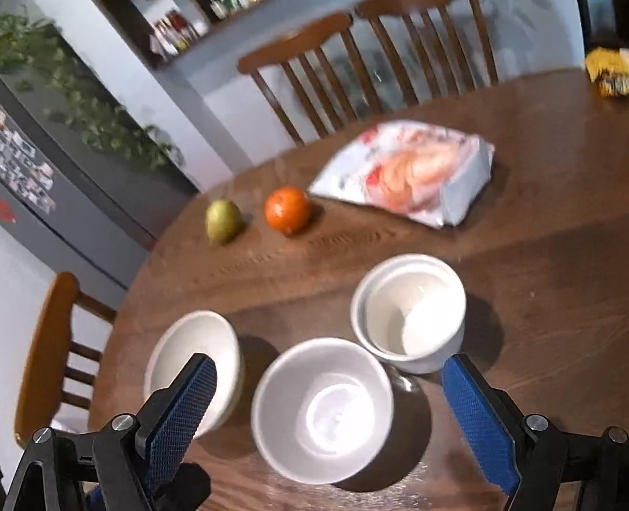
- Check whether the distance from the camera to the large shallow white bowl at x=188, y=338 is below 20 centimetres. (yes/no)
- no
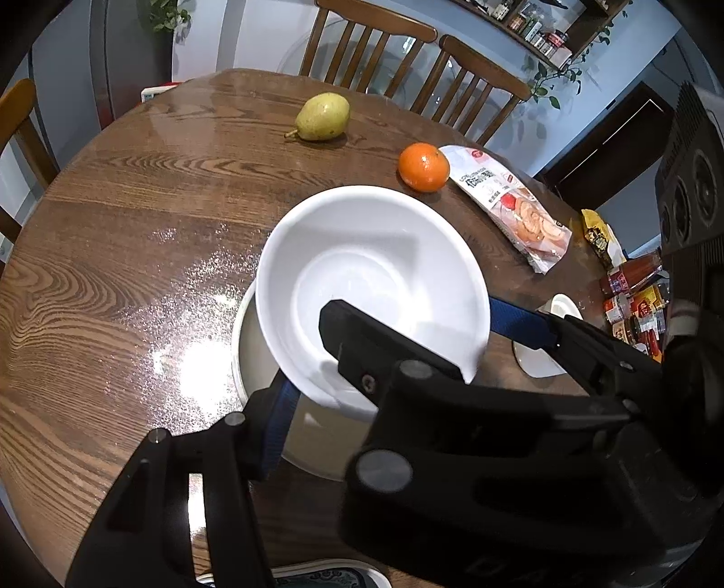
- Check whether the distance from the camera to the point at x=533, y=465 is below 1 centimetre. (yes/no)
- no
